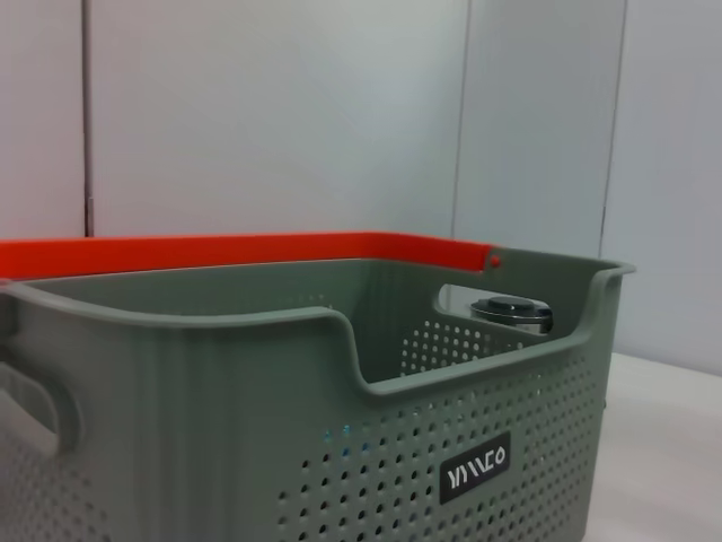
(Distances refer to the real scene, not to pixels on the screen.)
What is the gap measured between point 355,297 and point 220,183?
155mm

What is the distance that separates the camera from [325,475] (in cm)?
28.2

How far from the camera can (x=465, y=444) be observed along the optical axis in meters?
0.338

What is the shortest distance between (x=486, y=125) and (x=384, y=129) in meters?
0.172

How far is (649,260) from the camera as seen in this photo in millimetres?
986

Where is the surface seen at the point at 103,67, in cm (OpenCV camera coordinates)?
(-16.9, -14.1, 46.8)

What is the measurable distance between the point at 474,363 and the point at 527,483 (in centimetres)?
9.8

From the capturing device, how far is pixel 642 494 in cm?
56.7

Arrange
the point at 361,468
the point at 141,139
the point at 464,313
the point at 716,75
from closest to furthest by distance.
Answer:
the point at 361,468 < the point at 141,139 < the point at 464,313 < the point at 716,75

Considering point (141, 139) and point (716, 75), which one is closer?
point (141, 139)

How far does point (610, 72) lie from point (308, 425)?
2.857 feet

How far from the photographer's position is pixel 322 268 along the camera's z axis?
1.916 ft

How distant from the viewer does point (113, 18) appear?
0.468m

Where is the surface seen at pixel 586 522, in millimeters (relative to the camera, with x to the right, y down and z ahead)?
(155, 165, 463)

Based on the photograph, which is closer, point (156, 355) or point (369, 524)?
point (156, 355)

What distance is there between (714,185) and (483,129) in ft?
1.175

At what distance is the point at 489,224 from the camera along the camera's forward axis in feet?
2.676

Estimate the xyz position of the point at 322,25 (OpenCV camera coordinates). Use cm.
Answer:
(-2.8, -21.6, 59.5)

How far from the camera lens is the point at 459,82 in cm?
73.8

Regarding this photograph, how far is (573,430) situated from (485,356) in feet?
0.466

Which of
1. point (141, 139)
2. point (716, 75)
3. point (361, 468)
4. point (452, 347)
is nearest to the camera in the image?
point (361, 468)

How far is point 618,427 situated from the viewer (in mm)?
718

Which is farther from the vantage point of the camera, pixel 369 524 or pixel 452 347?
pixel 452 347
